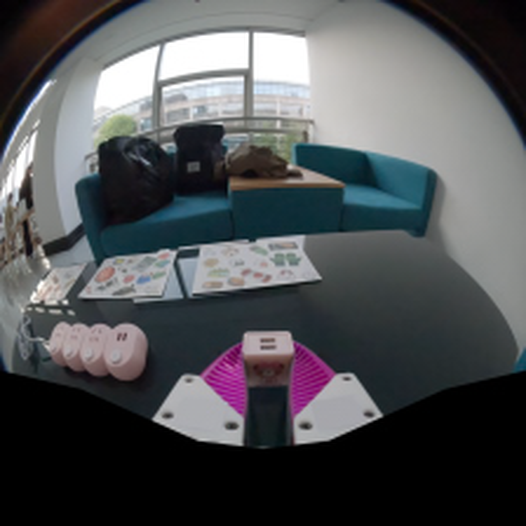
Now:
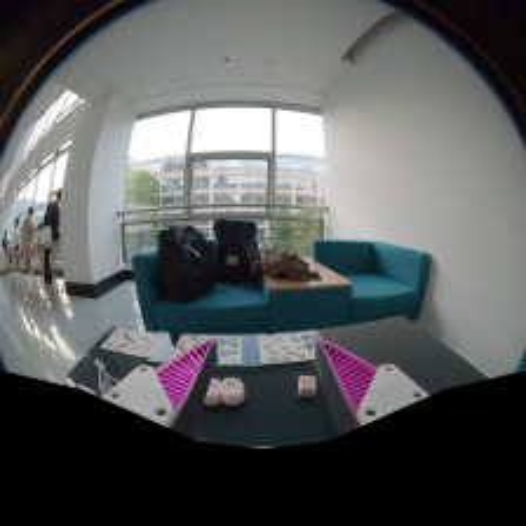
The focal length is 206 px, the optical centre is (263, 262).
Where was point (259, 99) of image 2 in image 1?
[235, 25]
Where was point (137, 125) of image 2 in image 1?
[104, 72]
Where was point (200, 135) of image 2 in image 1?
[170, 62]
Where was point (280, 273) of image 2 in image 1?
[248, 171]
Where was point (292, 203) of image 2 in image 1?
[272, 115]
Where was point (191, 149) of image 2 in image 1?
[160, 76]
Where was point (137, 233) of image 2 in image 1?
hidden
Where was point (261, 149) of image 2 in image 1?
[238, 66]
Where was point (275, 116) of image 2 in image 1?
[253, 38]
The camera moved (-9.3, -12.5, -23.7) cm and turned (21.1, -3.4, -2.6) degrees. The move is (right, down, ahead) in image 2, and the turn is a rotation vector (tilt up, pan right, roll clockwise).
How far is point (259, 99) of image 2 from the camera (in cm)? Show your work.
In image 1: (235, 25)
Lens distortion: too large to triangulate
Estimated depth: about 255.6 cm
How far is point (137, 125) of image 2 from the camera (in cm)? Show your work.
In image 1: (104, 72)
Lens distortion: too large to triangulate
Estimated depth: about 253.2 cm
